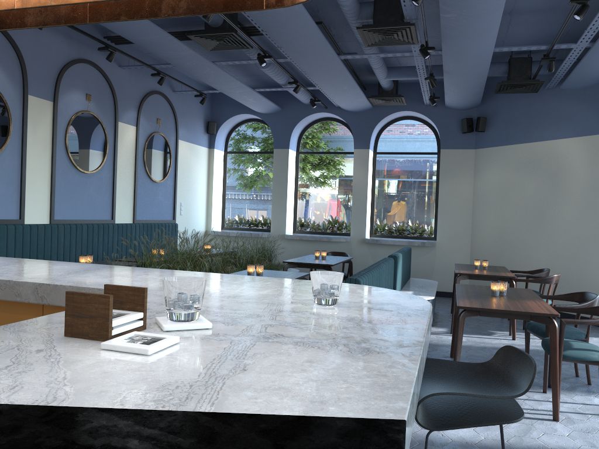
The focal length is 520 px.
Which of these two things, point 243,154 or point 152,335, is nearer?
point 152,335

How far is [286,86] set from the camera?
875 centimetres

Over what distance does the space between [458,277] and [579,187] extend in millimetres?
2661

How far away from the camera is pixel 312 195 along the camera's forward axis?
418 inches

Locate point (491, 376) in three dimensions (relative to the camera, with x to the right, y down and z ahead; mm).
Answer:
(677, 537, 1827)

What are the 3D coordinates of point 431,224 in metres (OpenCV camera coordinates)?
(2.53, 0.01, 9.95)

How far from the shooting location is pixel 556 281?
6260 mm

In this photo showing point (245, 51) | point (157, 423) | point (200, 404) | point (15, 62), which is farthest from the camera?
point (245, 51)

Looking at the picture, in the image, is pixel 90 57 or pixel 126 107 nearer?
pixel 90 57

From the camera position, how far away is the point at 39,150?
20.8 ft

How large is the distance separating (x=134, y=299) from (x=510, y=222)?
827 cm

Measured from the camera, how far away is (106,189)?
24.9 feet

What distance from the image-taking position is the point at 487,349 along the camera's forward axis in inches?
222

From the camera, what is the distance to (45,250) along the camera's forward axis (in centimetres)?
639

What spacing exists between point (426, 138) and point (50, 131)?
656cm

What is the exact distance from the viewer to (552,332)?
3.71 meters

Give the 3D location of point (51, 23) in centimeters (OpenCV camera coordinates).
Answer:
(-113, -91, 236)

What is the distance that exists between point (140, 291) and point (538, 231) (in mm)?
7988

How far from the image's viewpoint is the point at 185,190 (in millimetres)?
9806

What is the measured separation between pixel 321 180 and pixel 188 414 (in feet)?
31.9

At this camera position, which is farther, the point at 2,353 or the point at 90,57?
the point at 90,57

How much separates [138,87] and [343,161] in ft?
13.7

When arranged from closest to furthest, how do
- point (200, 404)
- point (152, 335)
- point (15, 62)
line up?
point (200, 404) < point (152, 335) < point (15, 62)
